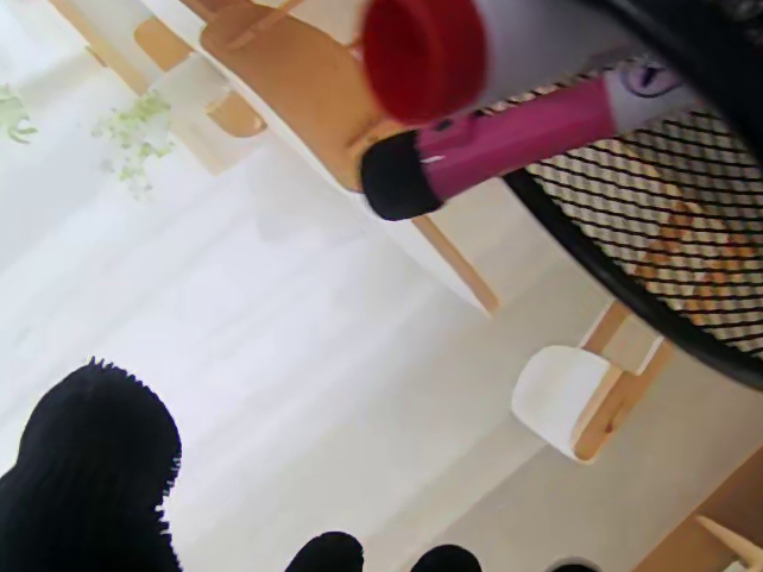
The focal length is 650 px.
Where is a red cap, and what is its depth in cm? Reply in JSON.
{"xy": [421, 36], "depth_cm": 6.6}
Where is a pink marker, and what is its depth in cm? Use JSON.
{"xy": [426, 164], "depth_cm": 12.3}
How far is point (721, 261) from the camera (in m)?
0.311
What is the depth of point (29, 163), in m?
0.384
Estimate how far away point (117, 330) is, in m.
0.336
